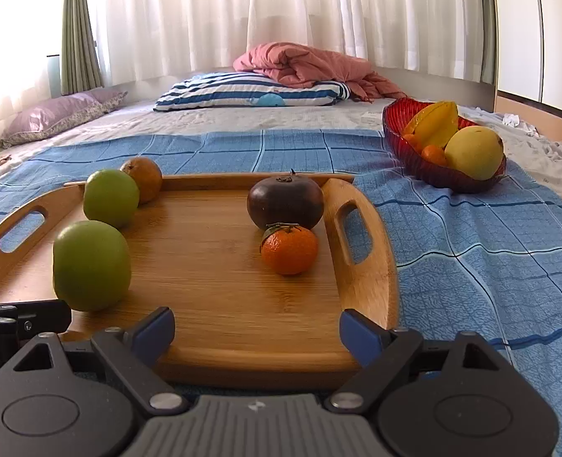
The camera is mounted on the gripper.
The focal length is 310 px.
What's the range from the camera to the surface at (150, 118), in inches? 37.7 in or so.
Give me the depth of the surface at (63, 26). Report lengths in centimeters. Somewhere near 107.7 cm.
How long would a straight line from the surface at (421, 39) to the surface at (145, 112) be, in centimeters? They're about 142.0 cm apart.
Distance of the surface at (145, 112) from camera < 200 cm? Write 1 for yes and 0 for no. 1
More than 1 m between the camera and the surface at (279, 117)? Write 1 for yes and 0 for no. 0
